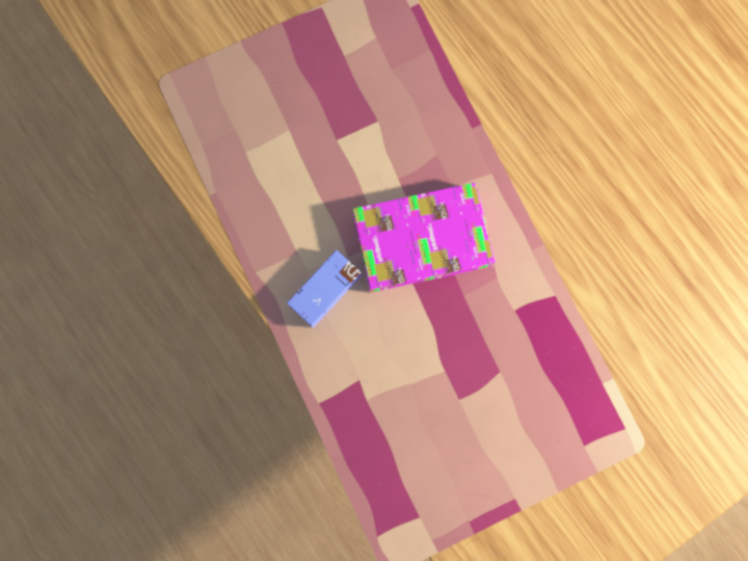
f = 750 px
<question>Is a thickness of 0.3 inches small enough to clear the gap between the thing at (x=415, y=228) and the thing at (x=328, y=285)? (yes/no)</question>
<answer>no</answer>
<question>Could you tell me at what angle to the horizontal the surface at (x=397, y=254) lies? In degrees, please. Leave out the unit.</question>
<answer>0</answer>
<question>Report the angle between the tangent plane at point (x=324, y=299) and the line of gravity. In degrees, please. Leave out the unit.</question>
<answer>89</answer>
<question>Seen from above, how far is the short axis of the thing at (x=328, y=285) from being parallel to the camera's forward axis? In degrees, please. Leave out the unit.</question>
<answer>48</answer>
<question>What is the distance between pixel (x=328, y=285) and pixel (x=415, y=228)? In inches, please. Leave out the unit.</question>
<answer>3.8</answer>
